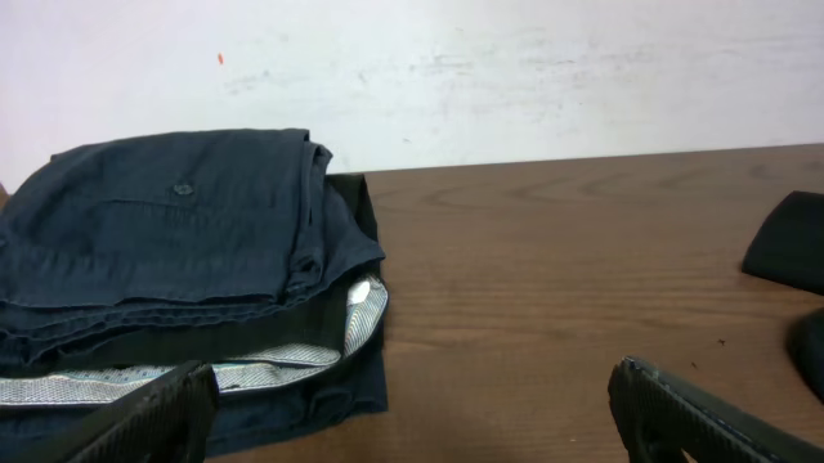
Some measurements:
- To bring the small dark button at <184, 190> into line with the stationary gripper, toward which side of the picture should it be moved? Return JSON.
- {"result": "right"}
- Is the cloth at <175, 230> farther than 60 cm from the gripper's fingertips by straight-line distance? Return JSON.
- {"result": false}
